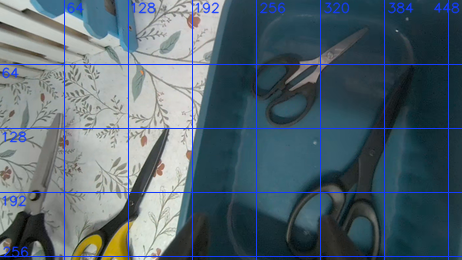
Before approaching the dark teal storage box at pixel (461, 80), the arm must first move 12.8 centimetres to the right and 3.6 centimetres up.
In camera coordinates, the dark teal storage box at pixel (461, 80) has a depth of 14.2 centimetres.
